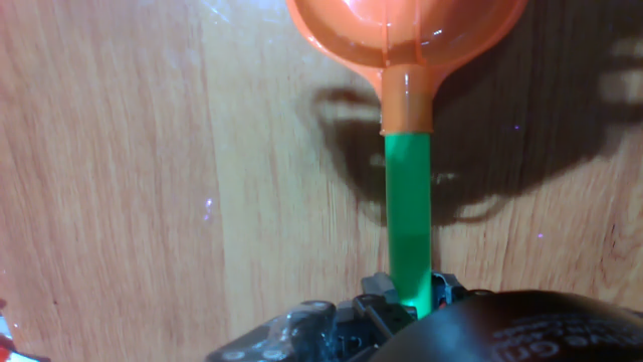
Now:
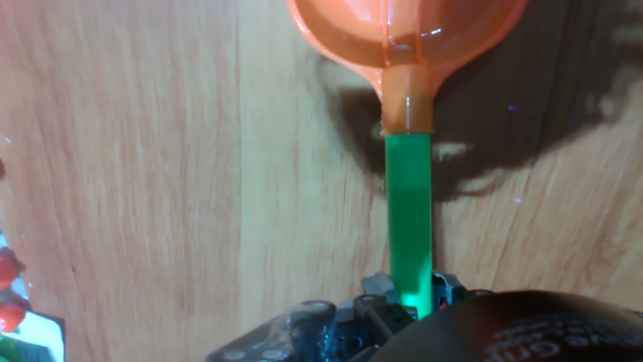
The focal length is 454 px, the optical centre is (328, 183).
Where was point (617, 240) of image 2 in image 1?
[628, 232]
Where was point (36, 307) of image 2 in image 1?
[21, 347]
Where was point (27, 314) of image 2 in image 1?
[12, 355]
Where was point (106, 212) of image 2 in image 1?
[84, 238]
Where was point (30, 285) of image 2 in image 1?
[15, 325]
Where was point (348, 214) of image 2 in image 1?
[334, 222]
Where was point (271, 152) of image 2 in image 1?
[247, 159]
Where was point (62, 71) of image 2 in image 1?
[28, 90]
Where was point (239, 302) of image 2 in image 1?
[230, 328]
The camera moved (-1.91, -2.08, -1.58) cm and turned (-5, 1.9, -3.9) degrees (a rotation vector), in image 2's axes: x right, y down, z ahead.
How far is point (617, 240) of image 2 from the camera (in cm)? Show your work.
Match in image 1: (628, 232)
Lens distortion: small
Corrected for the turn = (628, 232) rotated by (5, -1.9, 3.9) degrees = (602, 211)
Parallax in y = 211 − 240 = -29 px
Pixels from centre = 211 − 183 = 28 px
Depth = (focal length × move down − pixels from centre × move ahead) / parallax = (454 × (-2.08) − 28 × (-1.58)) / (-29) = (-944.32 − (-44.24)) / (-29) = -900.08 / (-29) = 31.0 cm
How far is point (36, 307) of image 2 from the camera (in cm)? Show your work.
Match in image 1: (21, 347)
Lens distortion: small
Corrected for the turn = (21, 347) rotated by (5, -1.9, 3.9) degrees = (-2, 285)
Parallax in x = -2 − 36 = -38 px
Pixels from centre = -2 − 328 = -330 px
Depth = (focal length × move right − pixels from centre × move ahead) / parallax = (454 × (-1.91) − (-330) × (-1.58)) / (-38) = (-867.14 − 521.4) / (-38) = -1388.54 / (-38) = 36.5 cm
